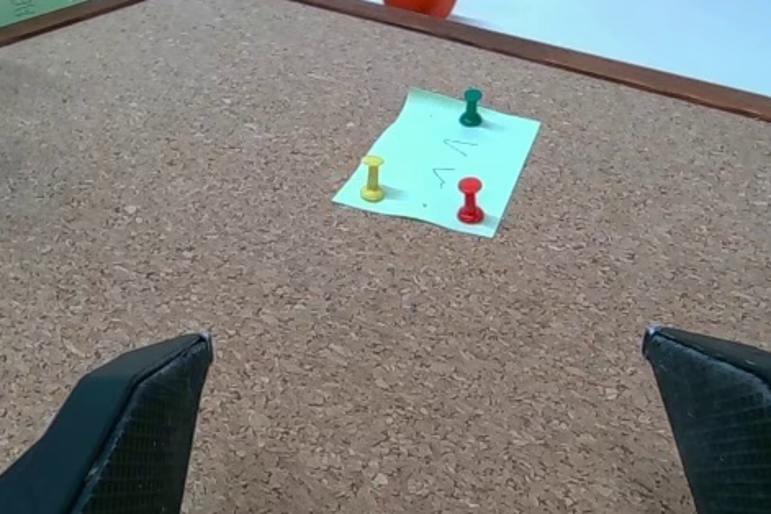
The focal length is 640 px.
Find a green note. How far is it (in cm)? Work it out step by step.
Location: (429, 151)
Edges: (374, 145), (516, 183)
Apparent size = sqrt((516 - 374)^2 + (183 - 145)^2) = 147 px
Physical size ≈ 5.1 cm
Distance = focal length * physical size / apparent size = 640 * 5.1 / 147 = 22.2 cm
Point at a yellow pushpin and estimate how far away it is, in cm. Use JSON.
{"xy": [370, 192], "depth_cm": 19.7}
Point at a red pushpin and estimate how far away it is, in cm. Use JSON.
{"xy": [468, 213], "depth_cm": 18.9}
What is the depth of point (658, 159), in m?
0.216
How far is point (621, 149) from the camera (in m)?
0.221
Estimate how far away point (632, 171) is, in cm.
21.1
